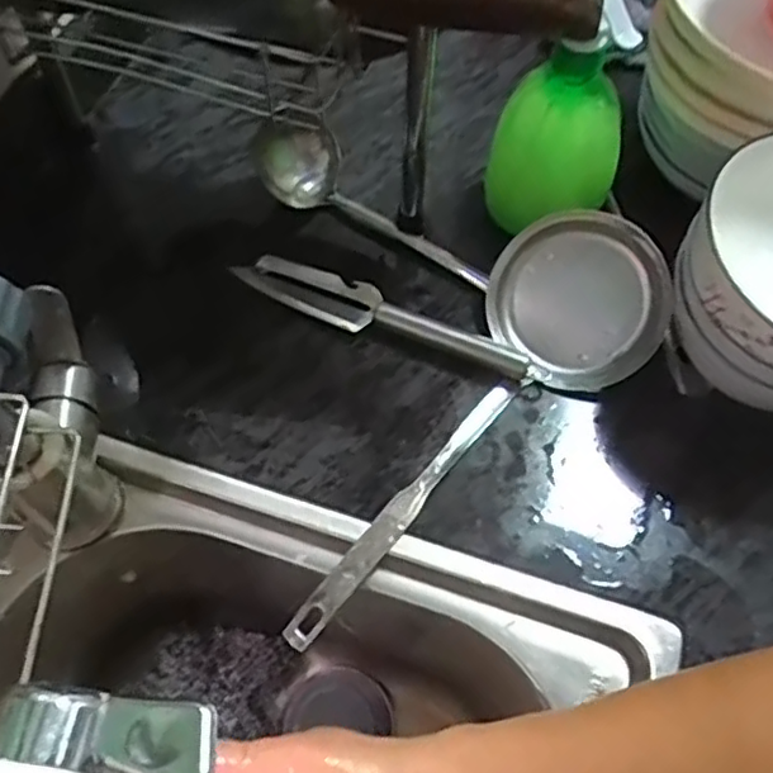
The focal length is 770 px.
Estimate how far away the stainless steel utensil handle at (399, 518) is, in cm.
46.1
